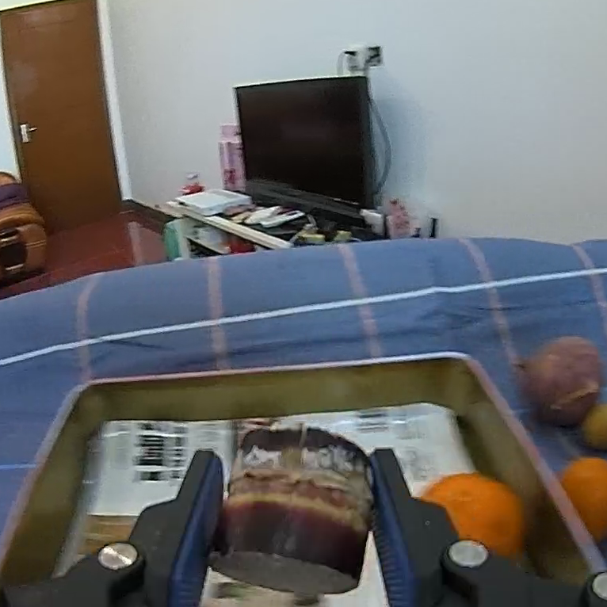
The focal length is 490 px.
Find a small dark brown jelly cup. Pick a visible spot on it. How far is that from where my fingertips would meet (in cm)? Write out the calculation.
Where the fingertips would meet: pixel (292, 467), depth ≈ 13.1 cm
Small dark brown jelly cup: pixel (294, 512), depth ≈ 9.1 cm
Ahead = object depth - fingertip depth = 9.1 - 13.1 = -4.0 cm
Right of the fingertips ≈ 0.0 cm
Down from the fingertips ≈ -0.1 cm
Straight-line distance = sqrt(ahead^2 + right^2 + down^2) = sqrt((-4.0)^2 + 0.0^2 + (-0.1)^2) = 4.0 cm
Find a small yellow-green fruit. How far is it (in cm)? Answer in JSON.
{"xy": [606, 426], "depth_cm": 21.4}
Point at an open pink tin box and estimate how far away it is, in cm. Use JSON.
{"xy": [498, 409], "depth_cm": 19.6}
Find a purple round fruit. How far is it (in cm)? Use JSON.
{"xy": [561, 381], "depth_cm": 22.5}
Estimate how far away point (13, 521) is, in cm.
14.8
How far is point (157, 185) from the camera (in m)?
3.390
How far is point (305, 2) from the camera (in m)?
1.560
